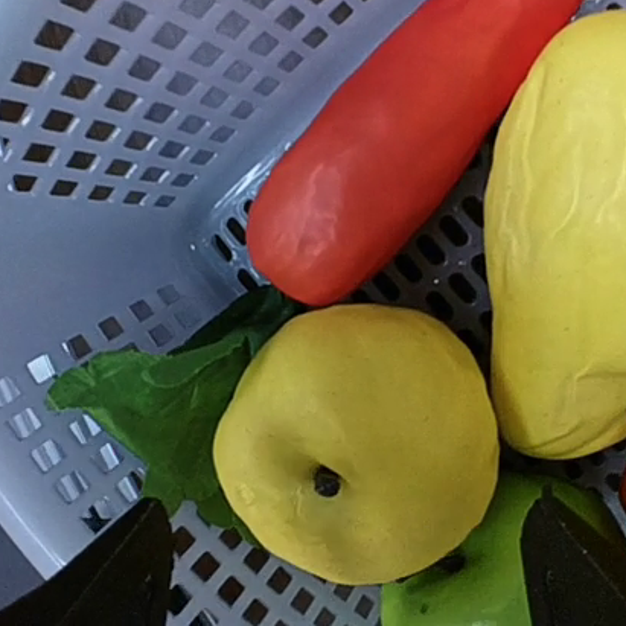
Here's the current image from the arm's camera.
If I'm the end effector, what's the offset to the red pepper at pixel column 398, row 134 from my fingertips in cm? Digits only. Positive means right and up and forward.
[+1.2, +6.5, +6.1]
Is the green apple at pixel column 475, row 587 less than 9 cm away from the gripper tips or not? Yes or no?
Yes
